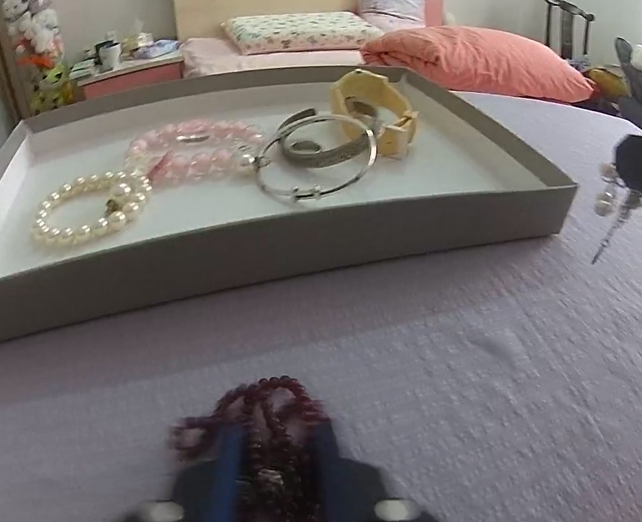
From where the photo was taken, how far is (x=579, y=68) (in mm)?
1960

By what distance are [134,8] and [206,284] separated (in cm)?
209.4

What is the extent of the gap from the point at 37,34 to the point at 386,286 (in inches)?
78.47

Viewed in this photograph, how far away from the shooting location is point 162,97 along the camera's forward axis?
11.48 inches

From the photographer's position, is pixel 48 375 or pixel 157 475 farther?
pixel 48 375

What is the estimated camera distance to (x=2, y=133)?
1.420 meters

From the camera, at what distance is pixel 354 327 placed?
0.522ft

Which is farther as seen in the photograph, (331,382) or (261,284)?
(261,284)

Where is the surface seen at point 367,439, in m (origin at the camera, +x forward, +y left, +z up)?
(0.124, -0.016, -0.057)

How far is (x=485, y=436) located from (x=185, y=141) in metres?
0.243

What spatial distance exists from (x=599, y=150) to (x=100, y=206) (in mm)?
458

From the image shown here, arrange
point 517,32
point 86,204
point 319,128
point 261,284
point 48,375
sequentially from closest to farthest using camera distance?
point 48,375 < point 261,284 < point 86,204 < point 319,128 < point 517,32

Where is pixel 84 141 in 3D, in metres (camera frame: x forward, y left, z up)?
(0.273, 0.176, 0.099)

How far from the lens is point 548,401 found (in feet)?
0.453

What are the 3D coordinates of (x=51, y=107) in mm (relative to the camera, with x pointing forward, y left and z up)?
(1566, 1217, 787)

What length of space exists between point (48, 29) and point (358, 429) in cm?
205.4

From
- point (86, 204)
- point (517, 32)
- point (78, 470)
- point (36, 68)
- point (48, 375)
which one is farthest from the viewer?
point (517, 32)

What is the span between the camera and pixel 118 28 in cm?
163.3

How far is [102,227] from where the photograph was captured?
0.620 ft

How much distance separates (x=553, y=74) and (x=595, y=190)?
3.989ft

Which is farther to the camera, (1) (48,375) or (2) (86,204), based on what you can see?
(2) (86,204)

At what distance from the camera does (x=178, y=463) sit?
112 mm

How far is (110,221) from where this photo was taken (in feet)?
0.630
